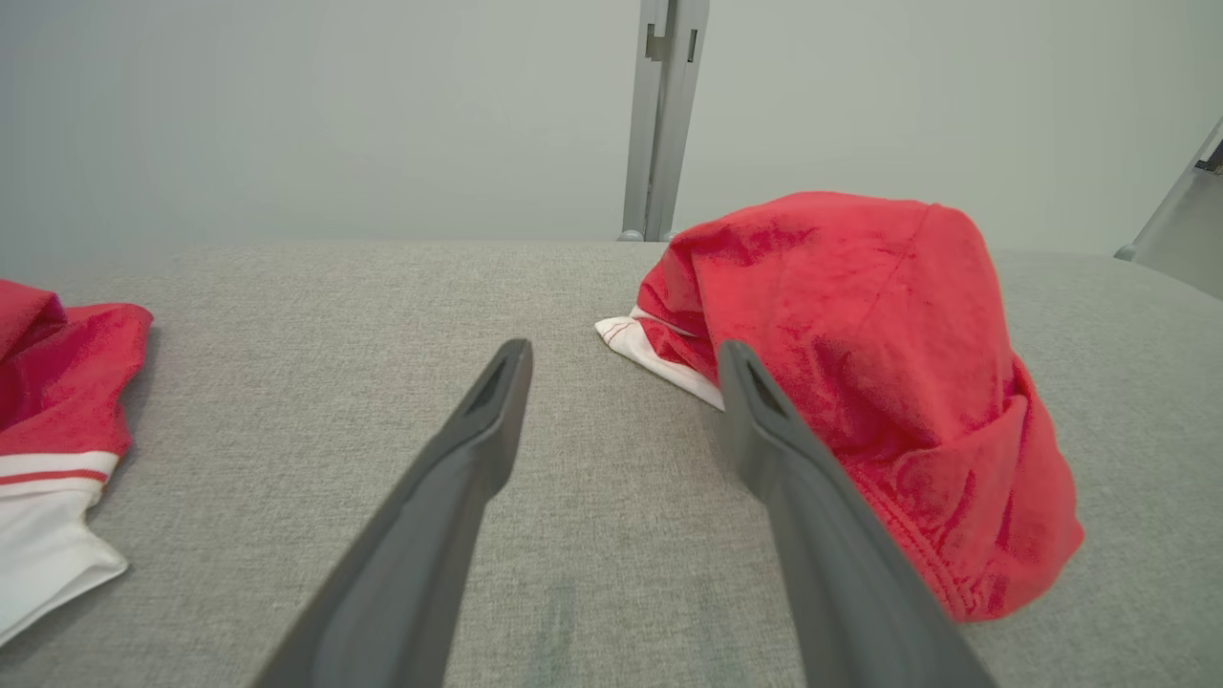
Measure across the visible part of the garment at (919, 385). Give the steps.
Real span: about 16.4 cm
Edge pixels: (712, 221), (1074, 508)
Apparent span = sqrt((1074 - 712)^2 + (508 - 221)^2) = 462 px
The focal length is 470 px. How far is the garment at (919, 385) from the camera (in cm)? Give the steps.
Depth = focal length * real span / apparent span = 470 * 16.4 / 462 = 16.7 cm
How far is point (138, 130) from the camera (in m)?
0.49
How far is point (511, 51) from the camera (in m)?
0.52
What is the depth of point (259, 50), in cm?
47.2
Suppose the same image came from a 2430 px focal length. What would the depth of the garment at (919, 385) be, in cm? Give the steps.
Depth = focal length * real span / apparent span = 2430 * 16.4 / 462 = 86.3 cm
